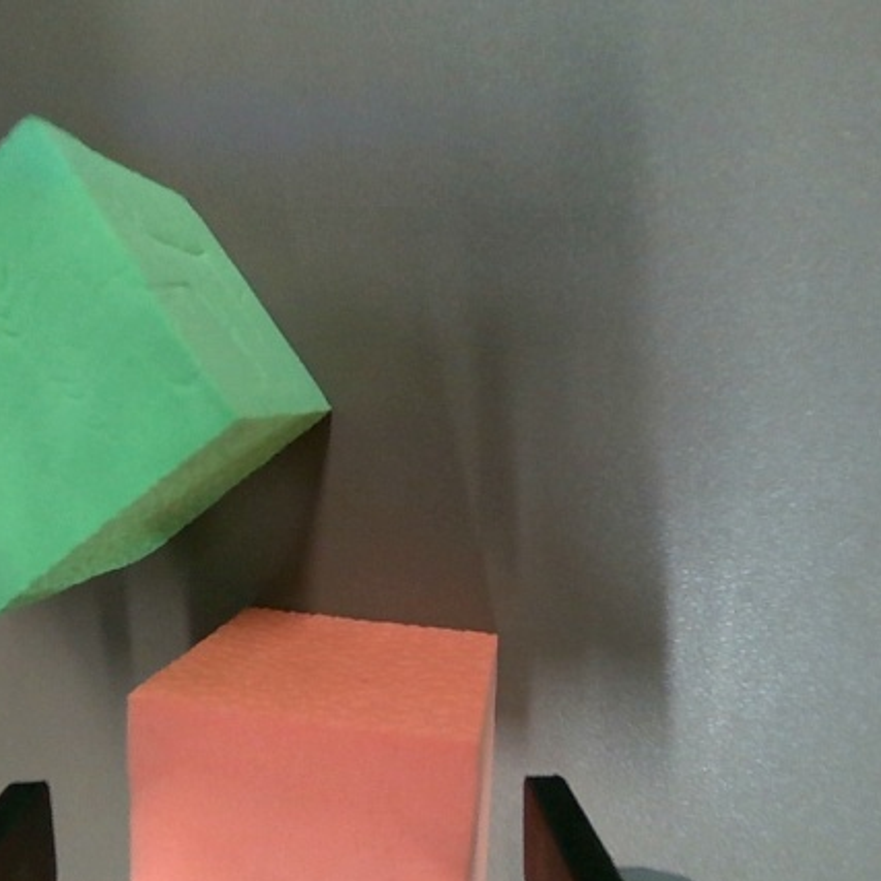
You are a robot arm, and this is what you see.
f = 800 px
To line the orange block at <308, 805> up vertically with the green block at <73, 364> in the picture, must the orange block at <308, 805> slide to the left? yes
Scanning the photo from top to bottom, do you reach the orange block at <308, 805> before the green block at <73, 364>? no
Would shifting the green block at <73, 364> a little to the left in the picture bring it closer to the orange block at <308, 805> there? no
